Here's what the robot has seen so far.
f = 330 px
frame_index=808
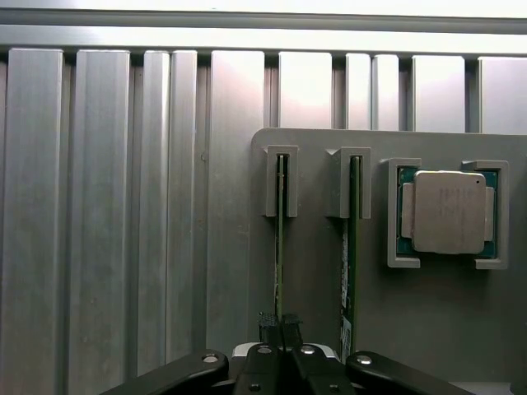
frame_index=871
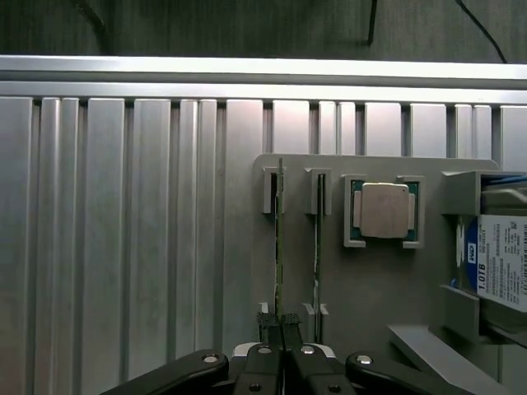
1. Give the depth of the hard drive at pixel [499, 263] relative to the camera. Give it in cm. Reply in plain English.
The camera is 21.6 cm from the hard drive at pixel [499, 263].
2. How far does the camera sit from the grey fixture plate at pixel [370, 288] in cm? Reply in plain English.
Roughly 26.8 cm from the viewpoint.
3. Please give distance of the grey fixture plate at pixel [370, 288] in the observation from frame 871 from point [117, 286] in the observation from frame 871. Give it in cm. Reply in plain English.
Straight line: 21.3 cm.
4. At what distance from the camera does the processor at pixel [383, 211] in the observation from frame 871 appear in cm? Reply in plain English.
It's roughly 25.5 cm from the lens.
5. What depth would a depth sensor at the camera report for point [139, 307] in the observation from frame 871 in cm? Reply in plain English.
Approximately 27.4 cm.
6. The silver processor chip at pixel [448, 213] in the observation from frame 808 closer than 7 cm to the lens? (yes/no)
no
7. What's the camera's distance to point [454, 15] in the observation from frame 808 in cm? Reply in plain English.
Close to 19.3 cm.
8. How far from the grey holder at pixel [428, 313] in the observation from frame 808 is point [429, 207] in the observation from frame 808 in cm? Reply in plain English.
The distance is about 6.1 cm.
